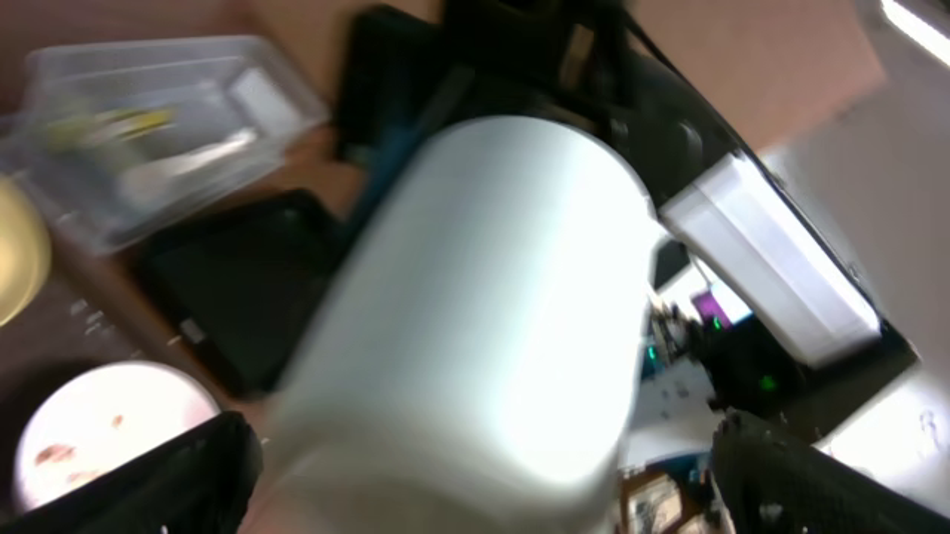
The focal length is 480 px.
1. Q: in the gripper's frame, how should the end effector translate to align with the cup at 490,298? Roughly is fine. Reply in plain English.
3 mm to the right and 30 mm up.
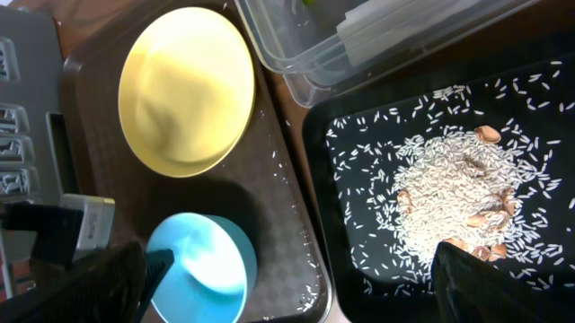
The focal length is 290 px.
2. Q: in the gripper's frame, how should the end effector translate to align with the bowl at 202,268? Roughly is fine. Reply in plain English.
92 mm to the left and 170 mm down.
